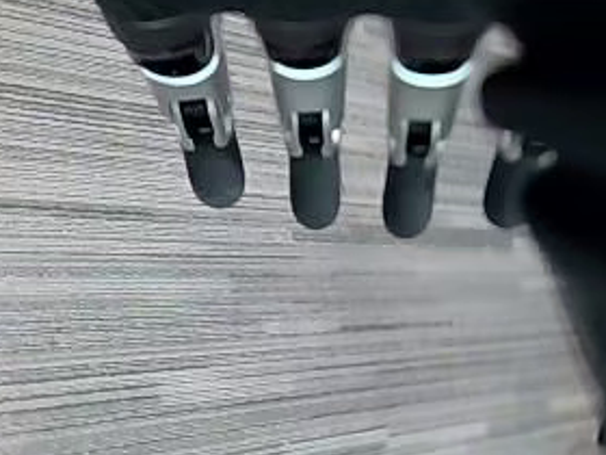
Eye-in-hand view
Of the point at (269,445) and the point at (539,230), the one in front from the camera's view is the point at (539,230).
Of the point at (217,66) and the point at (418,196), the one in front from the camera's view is the point at (217,66).
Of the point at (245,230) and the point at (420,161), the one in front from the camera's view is the point at (420,161).
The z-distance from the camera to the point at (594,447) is 0.902 m.
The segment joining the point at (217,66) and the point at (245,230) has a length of 0.595 m.
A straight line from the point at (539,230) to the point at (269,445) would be 0.658 m long.
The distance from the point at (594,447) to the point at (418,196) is 0.888 m.
